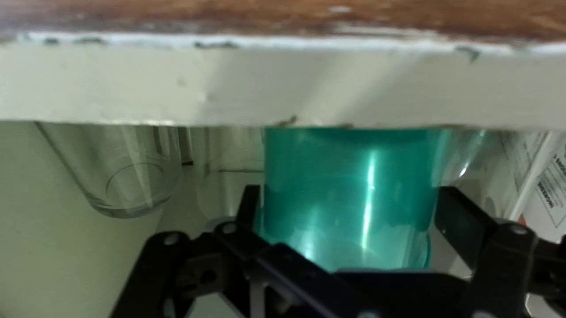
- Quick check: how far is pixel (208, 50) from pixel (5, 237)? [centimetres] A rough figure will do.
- 19 centimetres
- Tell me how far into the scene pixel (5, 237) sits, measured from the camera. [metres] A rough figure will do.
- 0.18 metres
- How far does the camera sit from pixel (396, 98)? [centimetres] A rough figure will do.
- 7 centimetres
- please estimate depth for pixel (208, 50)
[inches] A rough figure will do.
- 3 inches
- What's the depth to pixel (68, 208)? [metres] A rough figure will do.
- 0.22 metres
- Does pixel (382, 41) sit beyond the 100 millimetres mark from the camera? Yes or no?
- no
